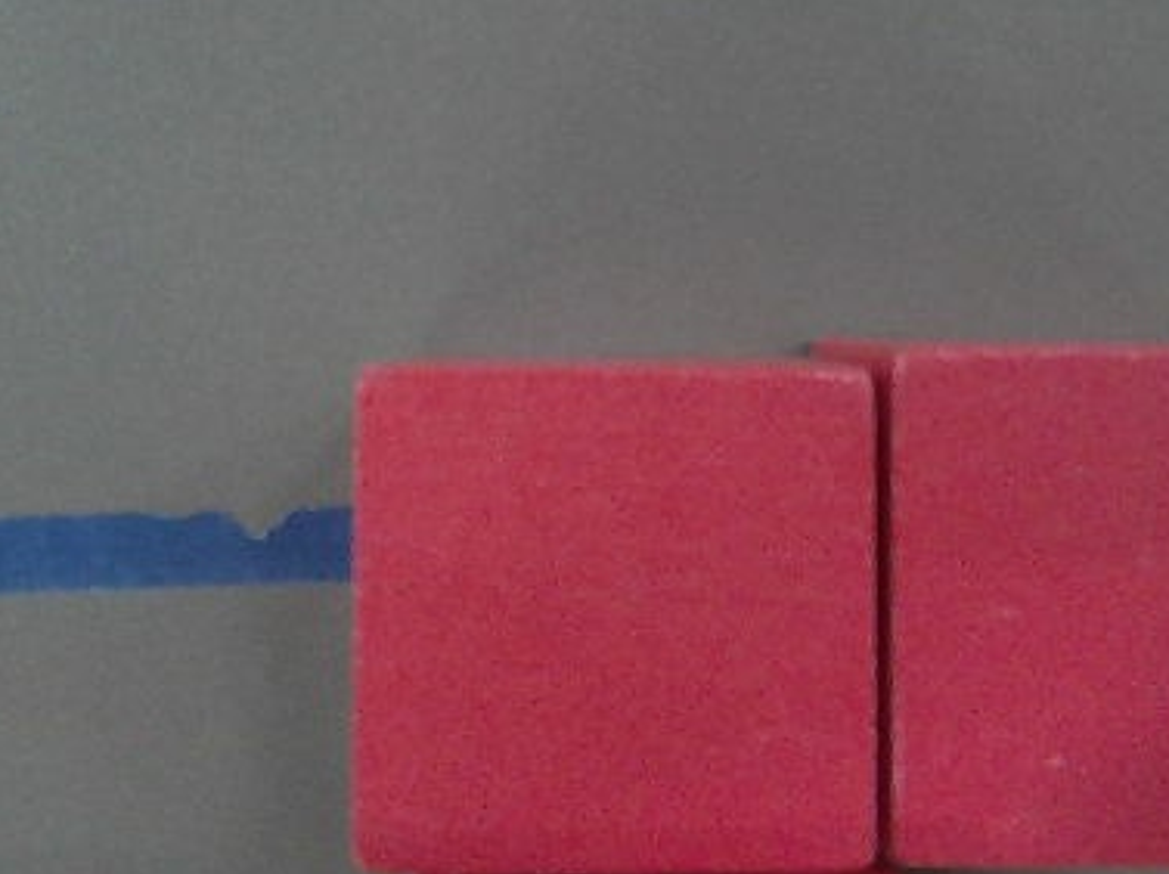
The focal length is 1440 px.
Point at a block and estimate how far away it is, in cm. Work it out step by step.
Location: (618, 559)
Endpoints: (358, 618), (875, 618)
Size in pixels = 875 − 358 = 517 px
Actual size ≈ 5.0 cm
Depth = focal length × actual size / size in pixels = 1440 × 5.0 / 517 = 13.9 cm
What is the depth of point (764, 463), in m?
0.14
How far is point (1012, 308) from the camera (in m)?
0.19
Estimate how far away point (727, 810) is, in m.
0.14
